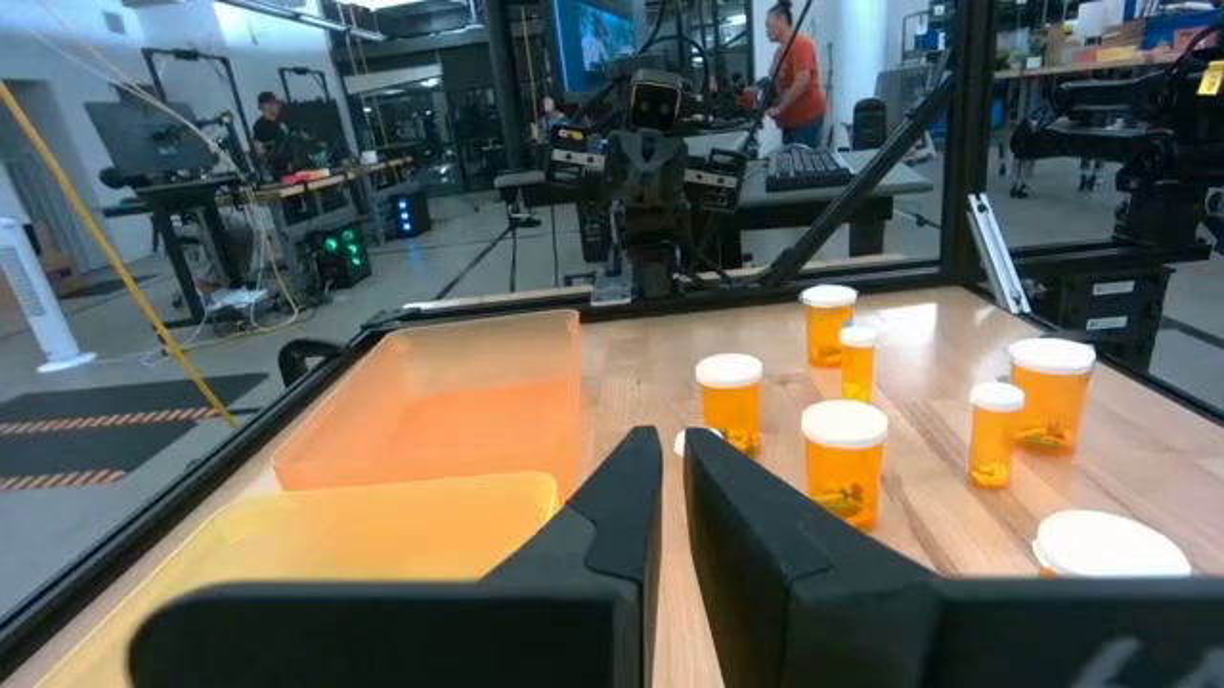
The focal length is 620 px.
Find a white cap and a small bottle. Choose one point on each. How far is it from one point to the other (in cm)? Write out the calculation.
White cap: at (844, 423), depth ≈ 33.7 cm
Small bottle: at (997, 398), depth ≈ 35.3 cm
Offset in the image plane ≈ 9.5 cm
Depth offset = 35.3 - 33.7 = 1.6 cm
Straight-line distance = √(offset in the image plane² + depth offset²) = √(9.5² + 1.6²) = 9.6 cm
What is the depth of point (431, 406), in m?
0.584
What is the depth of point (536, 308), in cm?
80.0
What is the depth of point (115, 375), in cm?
340.5
